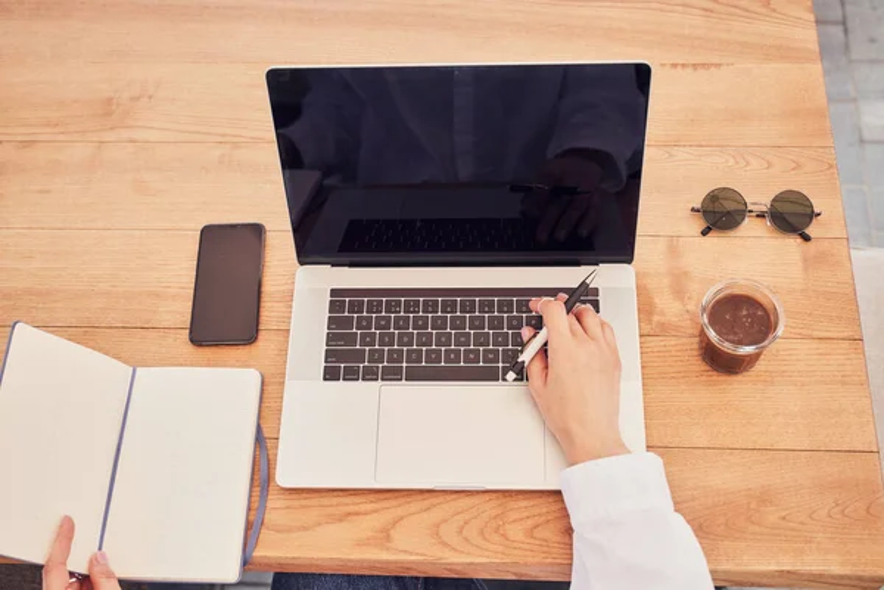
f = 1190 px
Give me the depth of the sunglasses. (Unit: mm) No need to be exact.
1198

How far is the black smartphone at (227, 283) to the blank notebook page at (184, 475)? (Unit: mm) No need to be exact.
207

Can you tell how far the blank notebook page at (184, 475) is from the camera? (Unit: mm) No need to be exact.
1123

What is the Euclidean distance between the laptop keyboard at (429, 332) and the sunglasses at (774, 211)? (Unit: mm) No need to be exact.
370

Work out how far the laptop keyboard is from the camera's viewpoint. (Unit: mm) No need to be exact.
1166

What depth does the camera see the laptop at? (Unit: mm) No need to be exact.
1183

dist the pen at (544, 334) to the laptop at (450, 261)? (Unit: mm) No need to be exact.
124

